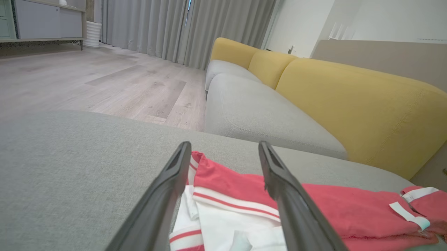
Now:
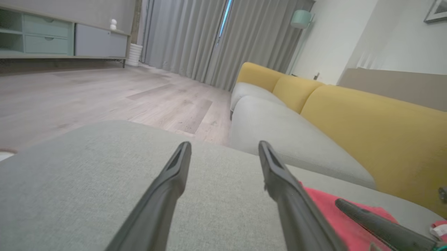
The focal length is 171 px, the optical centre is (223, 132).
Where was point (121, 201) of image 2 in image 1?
[38, 214]
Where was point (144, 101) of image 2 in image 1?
[107, 87]
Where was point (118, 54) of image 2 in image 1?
[73, 35]
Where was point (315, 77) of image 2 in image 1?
[289, 51]
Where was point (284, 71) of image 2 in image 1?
[259, 46]
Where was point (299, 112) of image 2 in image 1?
[275, 88]
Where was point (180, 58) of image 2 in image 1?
[147, 36]
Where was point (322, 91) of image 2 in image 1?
[296, 65]
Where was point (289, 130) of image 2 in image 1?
[262, 107]
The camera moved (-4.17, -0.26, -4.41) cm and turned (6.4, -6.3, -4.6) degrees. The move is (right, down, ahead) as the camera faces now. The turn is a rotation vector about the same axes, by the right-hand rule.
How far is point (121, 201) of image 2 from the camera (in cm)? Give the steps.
Same point in image 1: (38, 214)
Lens distortion: too large to triangulate
Depth by eye ≈ 20.7 cm
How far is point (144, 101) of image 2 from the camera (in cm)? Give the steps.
Same point in image 1: (107, 87)
Lens distortion: small
Corrected for the turn = (107, 87) rotated by (-6.4, 6.3, 4.6) degrees = (138, 101)
Disparity in x = 138 − 144 = -6 px, too small to triangulate
Depth by eye ≈ 156.6 cm
